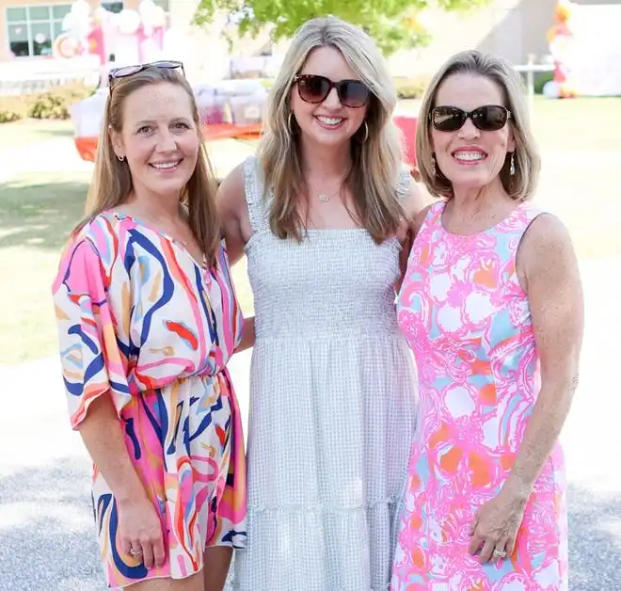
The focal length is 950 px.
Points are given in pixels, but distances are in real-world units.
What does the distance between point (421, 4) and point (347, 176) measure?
1156cm

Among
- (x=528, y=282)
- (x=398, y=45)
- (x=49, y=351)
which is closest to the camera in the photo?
(x=528, y=282)

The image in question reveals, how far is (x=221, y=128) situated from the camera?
17.7 m

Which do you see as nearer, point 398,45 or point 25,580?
point 25,580

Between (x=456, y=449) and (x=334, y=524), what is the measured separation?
47cm

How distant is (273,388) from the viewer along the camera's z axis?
266cm

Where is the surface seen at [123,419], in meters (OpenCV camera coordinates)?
(-0.46, 0.31, 2.34)

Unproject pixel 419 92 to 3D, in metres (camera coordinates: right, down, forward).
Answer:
(2.85, -5.32, 24.83)

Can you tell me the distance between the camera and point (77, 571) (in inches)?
159

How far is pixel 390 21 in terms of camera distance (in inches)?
613

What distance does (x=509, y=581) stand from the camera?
91.0 inches

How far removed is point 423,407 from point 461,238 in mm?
461

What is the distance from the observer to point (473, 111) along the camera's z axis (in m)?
2.38

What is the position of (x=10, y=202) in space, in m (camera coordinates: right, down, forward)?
(-4.62, -1.43, 14.61)

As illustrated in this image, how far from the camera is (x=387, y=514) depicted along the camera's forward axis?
8.70 feet

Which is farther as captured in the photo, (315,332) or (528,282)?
(315,332)

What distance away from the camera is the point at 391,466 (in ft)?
8.85

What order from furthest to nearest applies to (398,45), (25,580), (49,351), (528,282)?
(398,45)
(49,351)
(25,580)
(528,282)

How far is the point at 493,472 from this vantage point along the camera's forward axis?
7.62ft

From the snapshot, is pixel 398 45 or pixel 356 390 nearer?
pixel 356 390

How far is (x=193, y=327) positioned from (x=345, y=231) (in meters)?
0.62

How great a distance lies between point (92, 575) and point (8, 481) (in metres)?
1.16

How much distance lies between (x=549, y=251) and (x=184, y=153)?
968 millimetres
